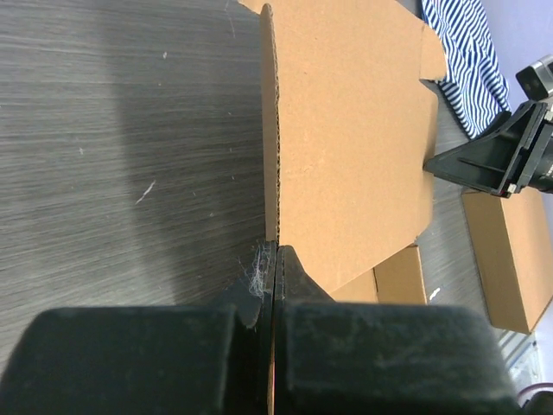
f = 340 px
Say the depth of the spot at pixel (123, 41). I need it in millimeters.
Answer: 277 millimeters
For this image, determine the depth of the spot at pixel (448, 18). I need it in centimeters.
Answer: 58.7 centimeters
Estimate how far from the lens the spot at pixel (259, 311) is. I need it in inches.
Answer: 3.0 inches
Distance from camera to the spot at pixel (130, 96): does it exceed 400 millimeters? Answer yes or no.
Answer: no
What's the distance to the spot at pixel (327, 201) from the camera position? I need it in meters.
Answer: 0.231 meters
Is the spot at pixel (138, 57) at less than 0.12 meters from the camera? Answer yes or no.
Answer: no
